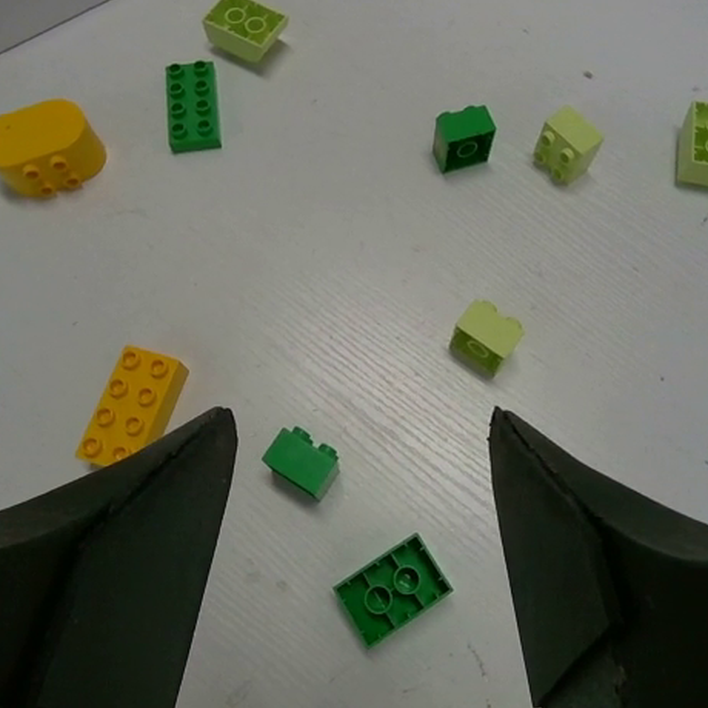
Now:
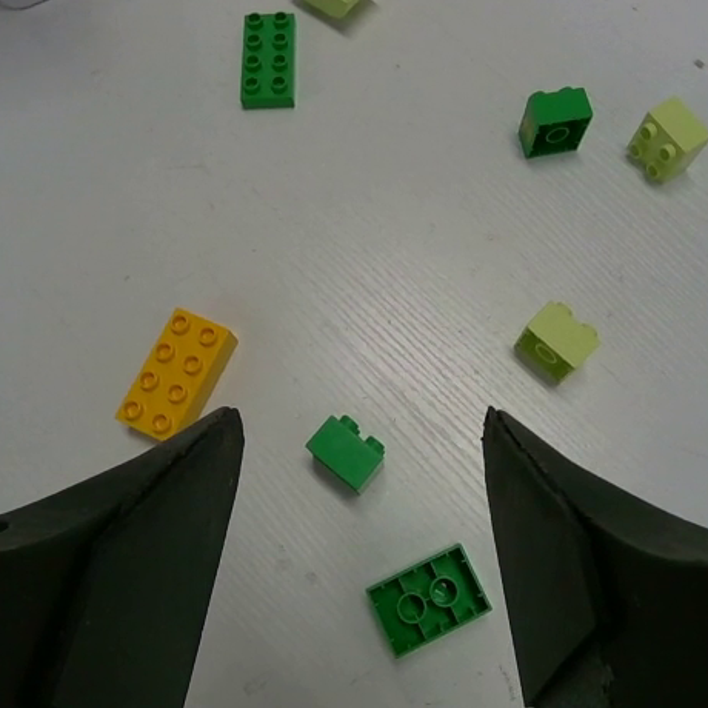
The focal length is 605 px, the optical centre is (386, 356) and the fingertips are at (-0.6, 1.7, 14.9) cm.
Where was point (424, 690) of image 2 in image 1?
[399, 678]
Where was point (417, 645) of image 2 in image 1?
[387, 634]
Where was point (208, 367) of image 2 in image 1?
[162, 397]
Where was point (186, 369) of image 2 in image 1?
[140, 401]
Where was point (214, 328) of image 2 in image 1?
[164, 360]
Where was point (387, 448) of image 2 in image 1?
[340, 454]
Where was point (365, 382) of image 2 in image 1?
[314, 395]
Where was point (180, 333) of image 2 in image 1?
[132, 368]
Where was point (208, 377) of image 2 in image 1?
[163, 407]
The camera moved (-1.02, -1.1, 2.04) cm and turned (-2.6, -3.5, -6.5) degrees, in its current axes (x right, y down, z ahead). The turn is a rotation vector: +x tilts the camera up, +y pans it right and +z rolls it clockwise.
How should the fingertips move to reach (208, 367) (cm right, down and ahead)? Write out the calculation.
Same point in image 1: (162, 397)
Lens distortion: small
Without the rotation = (162, 397) rotated by (2.6, 3.5, 6.5) degrees = (202, 346)
Disparity in y = 346 - 367 = -21 px
Pixels from centre = 346 - 356 = -10 px
Depth = (focal length * move down - pixels from centre * move ahead) / disparity = (605 * (-1.1) - (-10) * 2.04) / (-21) = (-665.5 - (-20.4)) / (-21) = -645.1 / (-21) = 30.7 cm
Right of the camera = (x - centre x) * depth / focal length = (208 - 386) * 30.7 / 605 = -9.0 cm
Down from the camera = (y - centre y) * depth / focal length = (367 - 356) * 30.7 / 605 = 0.6 cm
Offset = (right, down, depth) - fingertips = (-9.0, 0.6, 30.7) - (-0.6, 1.7, 14.9) = (-8.4, -1.1, 15.8) cm
Is that point where the fingertips would close? no
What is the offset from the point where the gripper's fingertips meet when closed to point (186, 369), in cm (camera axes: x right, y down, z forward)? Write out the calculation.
Same point in image 1: (140, 401)
Lens distortion: small
Without the rotation = (140, 401) rotated by (2.6, 3.5, 6.5) degrees = (180, 347)
Disparity in y = 347 - 369 = -22 px
Pixels from centre = 347 - 356 = -9 px
Depth = (focal length * move down - pixels from centre * move ahead) / disparity = (605 * (-1.1) - (-9) * 2.04) / (-22) = (-665.5 - (-18.36)) / (-22) = -647.14 / (-22) = 29.4 cm
Right of the camera = (x - centre x) * depth / focal length = (186 - 386) * 29.4 / 605 = -9.7 cm
Down from the camera = (y - centre y) * depth / focal length = (369 - 356) * 29.4 / 605 = 0.6 cm
Offset = (right, down, depth) - fingertips = (-9.7, 0.6, 29.4) - (-0.6, 1.7, 14.9) = (-9.1, -1.1, 14.5) cm
Is that point where the fingertips would close? no
